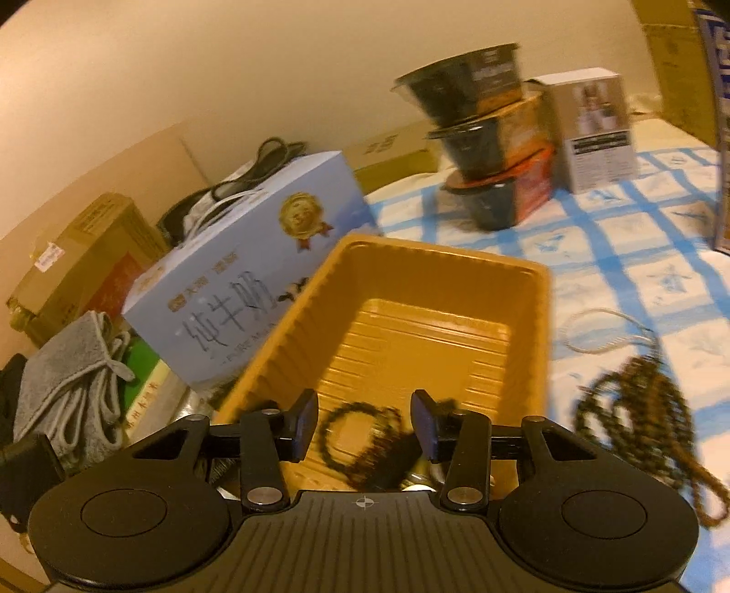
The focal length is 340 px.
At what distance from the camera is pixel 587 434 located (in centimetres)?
20.2

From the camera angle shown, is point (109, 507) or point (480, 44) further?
point (480, 44)

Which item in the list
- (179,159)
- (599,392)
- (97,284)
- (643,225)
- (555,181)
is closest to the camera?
(599,392)

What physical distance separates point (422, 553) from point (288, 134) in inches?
49.60

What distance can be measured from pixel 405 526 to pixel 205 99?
55.53 inches

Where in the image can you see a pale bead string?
[602,333]

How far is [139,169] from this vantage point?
954mm

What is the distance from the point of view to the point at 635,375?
0.673 feet

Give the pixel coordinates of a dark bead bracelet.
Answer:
[361,438]

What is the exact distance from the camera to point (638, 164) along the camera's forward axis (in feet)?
1.353

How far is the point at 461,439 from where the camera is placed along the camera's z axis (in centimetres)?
7.8

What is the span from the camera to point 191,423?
3.20 inches

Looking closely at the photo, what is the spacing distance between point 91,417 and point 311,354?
0.282 m

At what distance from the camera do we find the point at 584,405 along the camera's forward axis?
8.76 inches

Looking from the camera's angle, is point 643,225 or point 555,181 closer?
point 643,225

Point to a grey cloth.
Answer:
[69, 388]

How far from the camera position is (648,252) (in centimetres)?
29.1

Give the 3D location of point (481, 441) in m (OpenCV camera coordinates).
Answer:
(0.029, 0.031, 0.076)

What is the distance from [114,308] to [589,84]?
3.327 ft

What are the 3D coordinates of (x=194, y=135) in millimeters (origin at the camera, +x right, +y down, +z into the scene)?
(-681, -724, 1109)
